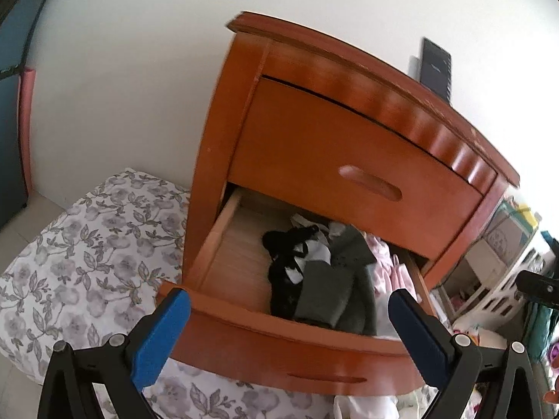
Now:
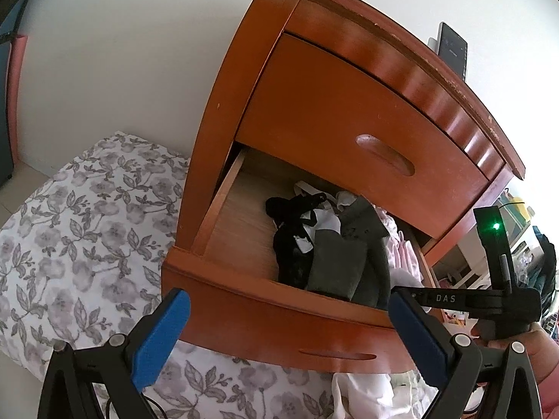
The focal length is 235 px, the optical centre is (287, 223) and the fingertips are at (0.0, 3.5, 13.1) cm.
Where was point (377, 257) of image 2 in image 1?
[363, 284]
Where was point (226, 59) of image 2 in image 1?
[212, 105]
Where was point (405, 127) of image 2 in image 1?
[385, 154]
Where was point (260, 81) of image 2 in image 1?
[244, 124]
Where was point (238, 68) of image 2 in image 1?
[223, 114]
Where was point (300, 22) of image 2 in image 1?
[274, 64]
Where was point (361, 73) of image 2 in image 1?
[335, 106]
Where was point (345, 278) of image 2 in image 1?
[329, 306]
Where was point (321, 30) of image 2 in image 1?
[294, 69]
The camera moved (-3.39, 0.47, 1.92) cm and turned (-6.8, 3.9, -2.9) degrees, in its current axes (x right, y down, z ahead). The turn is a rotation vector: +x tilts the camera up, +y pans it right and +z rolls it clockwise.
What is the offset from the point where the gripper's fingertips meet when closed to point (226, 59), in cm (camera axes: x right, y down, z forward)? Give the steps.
Same point in image 1: (212, 105)
Lens distortion: significant, but it mostly cancels in the depth
Corrected for the turn = (212, 105) rotated by (6.8, -3.9, 2.9) degrees = (195, 60)
Disparity in x = 195 - 226 = -31 px
Pixels from centre = 195 - 287 = -92 px
Depth = (focal length * move right - pixels from centre * move ahead) / disparity = (235 * (-3.39) - (-92) * 1.92) / (-31) = (-796.65 - (-176.64)) / (-31) = -620.01 / (-31) = 20.0 cm
Right of the camera: about -6.6 cm
Down from the camera: about -17.6 cm
Offset = (right, down, depth) - fingertips = (-6.6, -17.6, 20.0) - (0.0, 3.5, 13.1) = (-6.6, -21.1, 6.9) cm
Would closing now pinch that exact spot? no
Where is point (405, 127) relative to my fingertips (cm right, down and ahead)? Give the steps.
Same point in image 1: (385, 154)
Lens distortion: too large to triangulate
Depth by eye: about 25.1 cm
Right of the camera: about 14.7 cm
Down from the camera: about -12.0 cm
Offset = (right, down, depth) - fingertips = (14.7, -12.0, 25.1) - (0.0, 3.5, 13.1) = (14.7, -15.5, 12.0) cm
Would closing now pinch that exact spot? no
